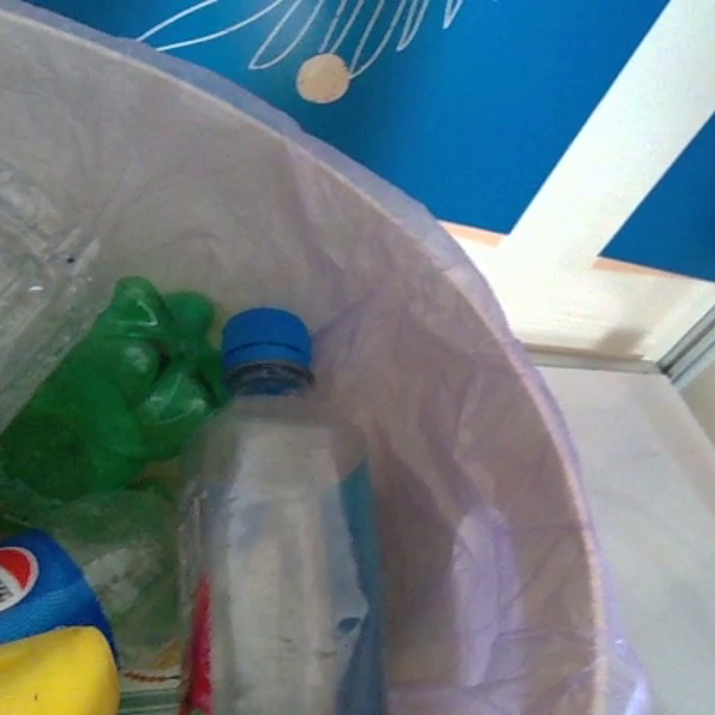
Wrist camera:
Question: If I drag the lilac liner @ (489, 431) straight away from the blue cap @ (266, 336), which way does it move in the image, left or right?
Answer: right

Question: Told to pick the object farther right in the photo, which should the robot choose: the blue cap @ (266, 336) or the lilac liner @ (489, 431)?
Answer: the lilac liner

